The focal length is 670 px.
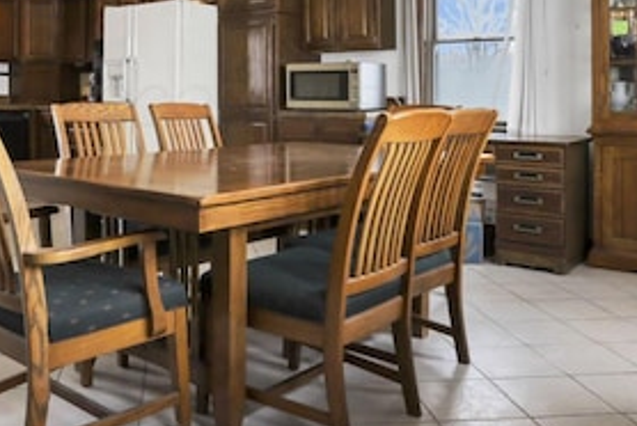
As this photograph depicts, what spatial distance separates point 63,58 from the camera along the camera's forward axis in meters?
7.11

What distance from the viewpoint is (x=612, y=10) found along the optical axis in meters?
4.10

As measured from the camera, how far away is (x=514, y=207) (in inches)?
167

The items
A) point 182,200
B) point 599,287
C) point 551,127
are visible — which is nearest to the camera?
point 182,200

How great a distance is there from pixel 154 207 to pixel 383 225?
2.12 ft

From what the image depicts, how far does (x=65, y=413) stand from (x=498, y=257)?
289 cm

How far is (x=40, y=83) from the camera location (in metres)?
7.21

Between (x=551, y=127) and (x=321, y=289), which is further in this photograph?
(x=551, y=127)

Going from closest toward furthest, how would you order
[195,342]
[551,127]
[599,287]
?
[195,342], [599,287], [551,127]

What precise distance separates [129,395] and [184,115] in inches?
55.7

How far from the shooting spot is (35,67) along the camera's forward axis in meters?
7.15

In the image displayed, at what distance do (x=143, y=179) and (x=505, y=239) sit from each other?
9.30 feet

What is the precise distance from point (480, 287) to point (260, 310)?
2.05 metres

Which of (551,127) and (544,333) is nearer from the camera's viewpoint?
(544,333)

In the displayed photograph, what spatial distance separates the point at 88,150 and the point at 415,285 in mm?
1559

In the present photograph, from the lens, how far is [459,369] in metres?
2.67

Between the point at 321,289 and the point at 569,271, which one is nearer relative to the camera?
the point at 321,289

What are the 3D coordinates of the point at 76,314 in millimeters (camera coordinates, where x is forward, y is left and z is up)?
(1704, 621, -255)

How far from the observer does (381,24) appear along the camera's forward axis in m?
4.95

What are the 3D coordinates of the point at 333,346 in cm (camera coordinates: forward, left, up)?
(190, -3, -35)

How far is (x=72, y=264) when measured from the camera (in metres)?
2.06

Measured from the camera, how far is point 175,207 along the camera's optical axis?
5.72ft

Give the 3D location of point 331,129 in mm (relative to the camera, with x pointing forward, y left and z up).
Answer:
(4903, -72, 625)
